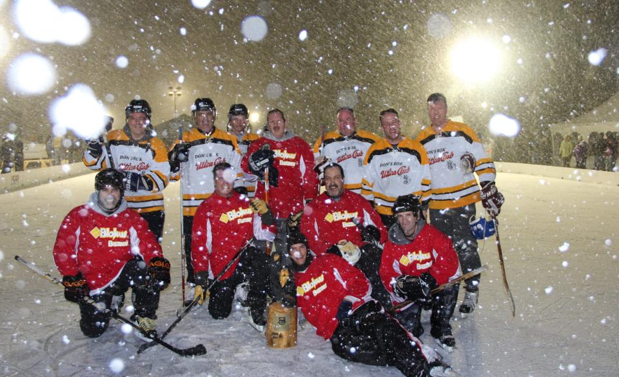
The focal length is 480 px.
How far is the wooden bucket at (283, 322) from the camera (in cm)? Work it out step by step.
Edges: (279, 302), (279, 348)
Actual size ≈ 35.9 cm
Size in pixels = 348 − 302 = 46 px
Depth = focal length × actual size / size in pixels = 480 × 35.9 / 46 = 374.6 cm
